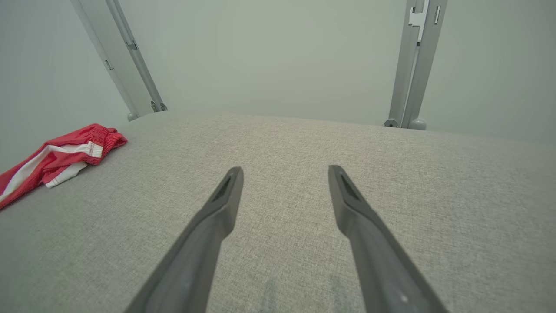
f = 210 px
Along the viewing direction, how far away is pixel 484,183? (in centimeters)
21.0
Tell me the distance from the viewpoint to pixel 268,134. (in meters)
0.349
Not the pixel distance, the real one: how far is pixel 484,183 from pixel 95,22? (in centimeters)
114.6
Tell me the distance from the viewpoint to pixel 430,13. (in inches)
17.5
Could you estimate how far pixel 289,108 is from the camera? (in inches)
28.6
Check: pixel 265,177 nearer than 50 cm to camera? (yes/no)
Yes.
